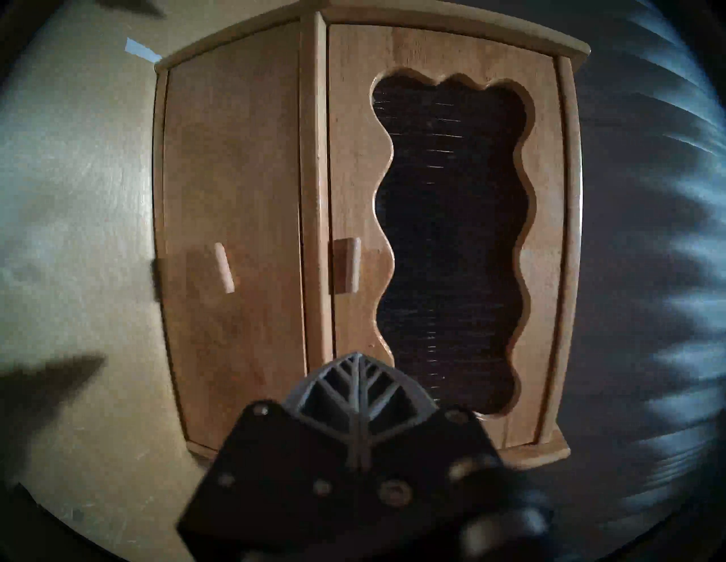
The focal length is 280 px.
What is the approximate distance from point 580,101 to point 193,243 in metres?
1.305

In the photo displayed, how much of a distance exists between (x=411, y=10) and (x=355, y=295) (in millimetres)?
216

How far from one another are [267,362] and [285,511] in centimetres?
17.6

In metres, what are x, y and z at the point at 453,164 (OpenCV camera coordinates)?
(0.075, -0.090, 0.211)

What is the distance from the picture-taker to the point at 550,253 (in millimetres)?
220

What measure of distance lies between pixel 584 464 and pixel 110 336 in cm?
167.2

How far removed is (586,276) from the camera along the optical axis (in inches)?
37.80

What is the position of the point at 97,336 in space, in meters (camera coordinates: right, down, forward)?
(-0.204, 0.046, 0.181)

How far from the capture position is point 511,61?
0.193 meters

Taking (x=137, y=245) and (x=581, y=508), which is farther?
(x=581, y=508)

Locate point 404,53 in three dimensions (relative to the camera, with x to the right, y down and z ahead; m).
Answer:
(0.035, -0.170, 0.186)

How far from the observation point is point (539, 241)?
0.716ft

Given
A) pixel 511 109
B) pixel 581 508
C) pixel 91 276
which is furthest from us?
pixel 581 508

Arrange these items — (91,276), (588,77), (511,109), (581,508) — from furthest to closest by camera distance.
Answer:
(581,508) → (588,77) → (511,109) → (91,276)

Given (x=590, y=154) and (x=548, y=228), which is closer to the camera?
(x=548, y=228)

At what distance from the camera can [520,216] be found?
8.70 inches

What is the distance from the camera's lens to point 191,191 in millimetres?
209

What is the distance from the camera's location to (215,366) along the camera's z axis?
0.227m

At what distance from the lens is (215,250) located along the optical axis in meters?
0.206

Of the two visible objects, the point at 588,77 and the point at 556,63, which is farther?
the point at 588,77

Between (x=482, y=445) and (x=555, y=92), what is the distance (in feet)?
0.921

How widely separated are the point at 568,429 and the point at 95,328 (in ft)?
4.892

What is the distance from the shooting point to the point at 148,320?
0.750 ft
